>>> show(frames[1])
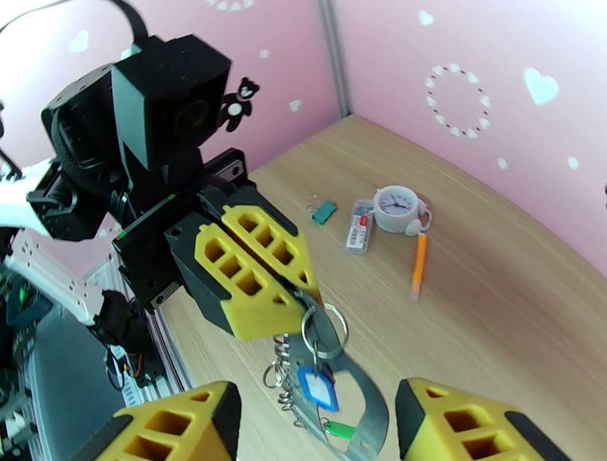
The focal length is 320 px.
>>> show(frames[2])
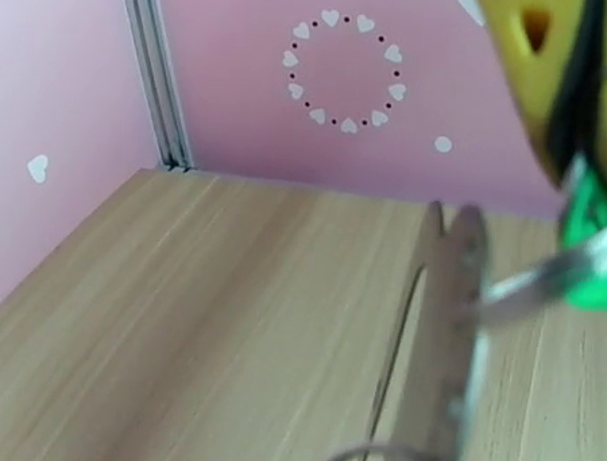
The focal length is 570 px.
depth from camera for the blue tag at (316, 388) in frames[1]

It's about 0.156 m away.

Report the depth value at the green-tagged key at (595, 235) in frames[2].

About 0.054 m from the camera.

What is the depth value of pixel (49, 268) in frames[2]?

I'd estimate 0.662 m.

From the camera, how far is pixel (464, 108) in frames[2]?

I'd say 0.671 m.

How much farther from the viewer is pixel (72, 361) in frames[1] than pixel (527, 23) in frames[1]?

0.205 m farther.

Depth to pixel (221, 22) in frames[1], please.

Pixel (221, 22) in frames[1] sits about 0.585 m away.

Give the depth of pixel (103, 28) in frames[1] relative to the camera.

0.423 m from the camera.

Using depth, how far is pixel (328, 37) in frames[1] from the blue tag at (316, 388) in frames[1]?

I'd say 0.887 m.

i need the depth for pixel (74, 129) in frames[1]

0.143 m, roughly.

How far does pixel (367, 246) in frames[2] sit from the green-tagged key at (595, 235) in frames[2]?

Just about 0.566 m.

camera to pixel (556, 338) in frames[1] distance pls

Its depth is about 0.385 m.

